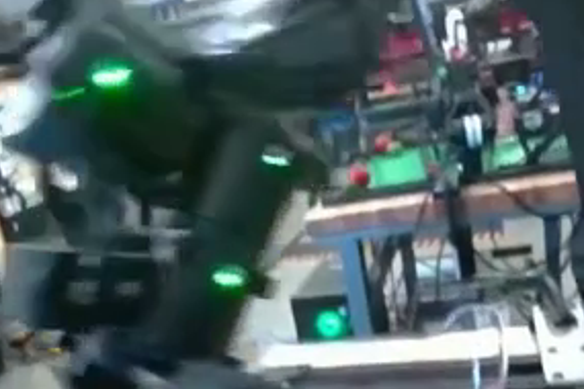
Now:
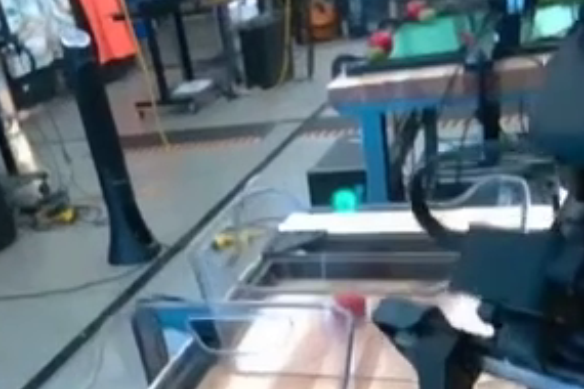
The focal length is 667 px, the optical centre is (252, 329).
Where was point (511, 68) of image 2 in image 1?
[476, 194]
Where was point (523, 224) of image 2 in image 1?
[501, 350]
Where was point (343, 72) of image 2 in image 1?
[319, 203]
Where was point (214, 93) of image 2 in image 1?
hidden
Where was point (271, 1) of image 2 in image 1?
hidden
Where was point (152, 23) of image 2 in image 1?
hidden
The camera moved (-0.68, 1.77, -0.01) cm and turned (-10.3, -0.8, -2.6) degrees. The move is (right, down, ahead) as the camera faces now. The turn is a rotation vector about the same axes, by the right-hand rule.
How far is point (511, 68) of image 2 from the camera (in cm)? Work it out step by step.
In image 1: (476, 194)
Lens distortion: small
Without the rotation = (476, 194) rotated by (10.3, 0.8, 2.6) degrees = (508, 73)
Shift in y = 73 − 68 = 5 px, too small to triangulate
Depth by eye ≈ 138.0 cm
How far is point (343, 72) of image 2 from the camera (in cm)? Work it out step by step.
In image 1: (319, 203)
Lens distortion: small
Without the rotation = (319, 203) rotated by (10.3, 0.8, 2.6) degrees = (341, 76)
Shift in y = 76 − 72 = 4 px, too small to triangulate
Depth by eye ≈ 164.1 cm
